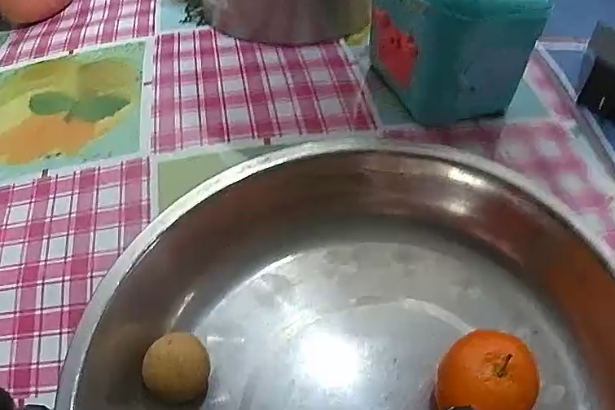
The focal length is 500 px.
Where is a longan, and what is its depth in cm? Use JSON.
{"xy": [174, 366], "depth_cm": 17.7}
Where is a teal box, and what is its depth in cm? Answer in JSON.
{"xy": [452, 39], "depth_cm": 20.1}
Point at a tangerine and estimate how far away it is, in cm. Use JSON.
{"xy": [488, 379], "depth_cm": 15.2}
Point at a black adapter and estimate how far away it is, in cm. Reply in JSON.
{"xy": [613, 77], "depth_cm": 22.7}
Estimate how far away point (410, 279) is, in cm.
20.9
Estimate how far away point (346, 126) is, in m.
0.258
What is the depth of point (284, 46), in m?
0.302
